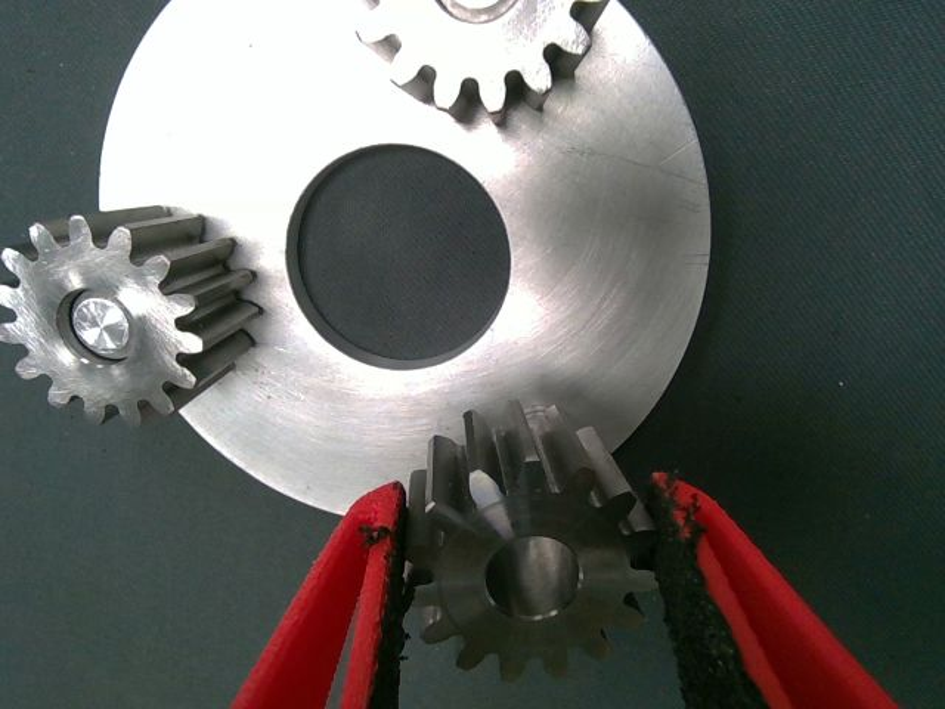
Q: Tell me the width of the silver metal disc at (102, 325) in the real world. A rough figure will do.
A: 1 cm
